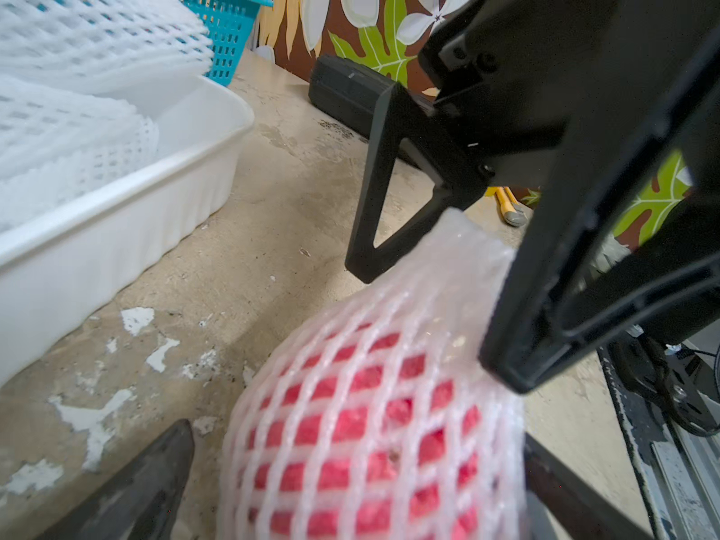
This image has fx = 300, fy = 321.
How far forward until the jaws are level with the teal basket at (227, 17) in centimeters? 35.6 centimeters
I'm the arm. In my wrist camera, how far is the teal basket above or below where I'm pointing in centimeters? up: 16.7 centimeters
How far do I shift left or right to line up with the teal basket in centimeters? left: 13.0 centimeters
